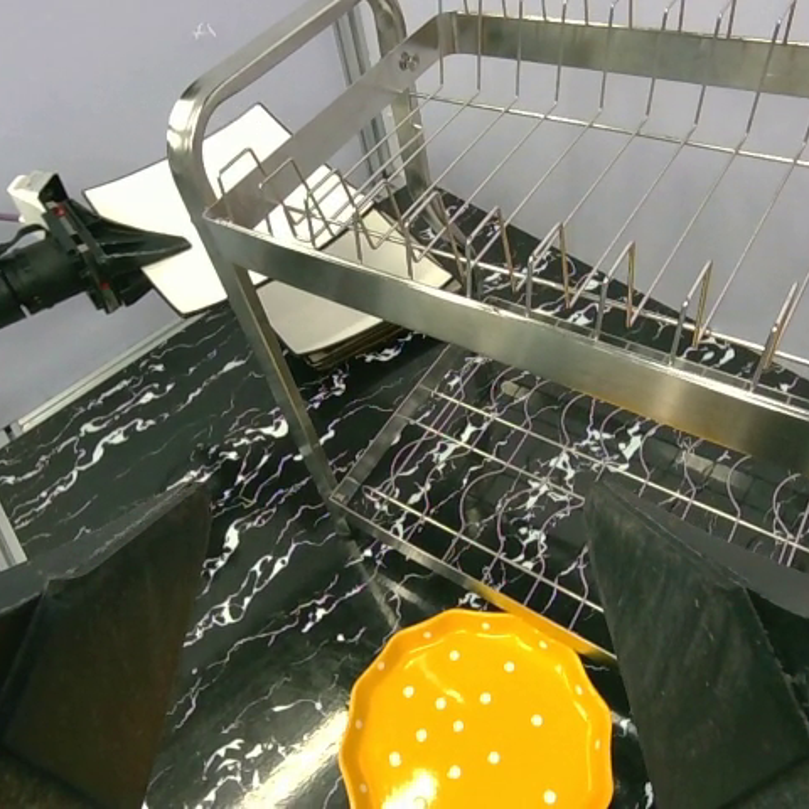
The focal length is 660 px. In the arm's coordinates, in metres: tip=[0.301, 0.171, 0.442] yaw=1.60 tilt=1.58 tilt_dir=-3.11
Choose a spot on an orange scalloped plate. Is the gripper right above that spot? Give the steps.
Orange scalloped plate: at (476, 712)
Going straight down, the gripper lands: below the image
Gap right in the image ≈ -0.005 m
Gap up in the image ≈ 0.067 m
Image right, in the arm's axes = (cos(yaw), sin(yaw)) = (cos(1.60), sin(1.60)) = (-0.029, 1.000)
Image up, in the arm's axes = (-sin(yaw), cos(yaw)) = (-1.000, -0.029)
Move = gap right · image right + gap up · image up = -0.005 · (-0.029, 1.000) + 0.067 · (-1.000, -0.029) = (-0.067, -0.007) m
Target = tip + move = (0.301, 0.171) + (-0.067, -0.007) = (0.234, 0.164) m
Distance to move = √((-0.067)² + (-0.007)²) = 0.067 m
Lined up (within 0.02 m)? 0.067 ≥ 0.02, so no
